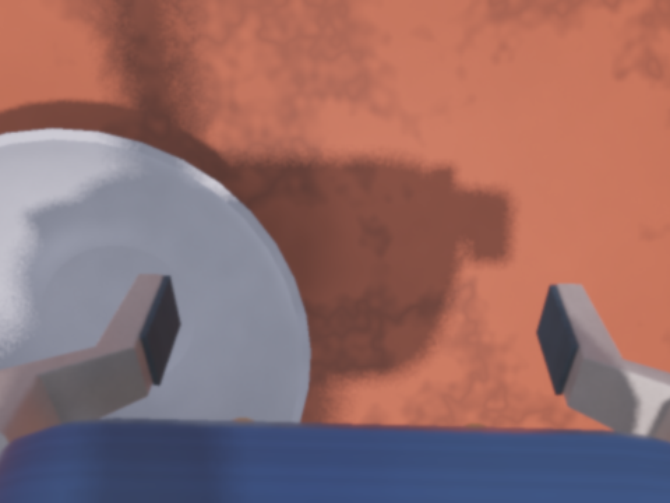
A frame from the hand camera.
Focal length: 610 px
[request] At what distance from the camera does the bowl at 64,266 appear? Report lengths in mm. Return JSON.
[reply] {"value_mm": 236}
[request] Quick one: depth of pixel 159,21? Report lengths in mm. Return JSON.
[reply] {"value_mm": 224}
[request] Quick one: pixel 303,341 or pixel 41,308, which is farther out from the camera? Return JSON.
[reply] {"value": "pixel 41,308"}
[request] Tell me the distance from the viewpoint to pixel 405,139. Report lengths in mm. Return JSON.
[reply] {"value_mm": 240}
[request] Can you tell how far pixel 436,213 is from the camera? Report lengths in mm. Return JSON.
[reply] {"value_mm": 247}
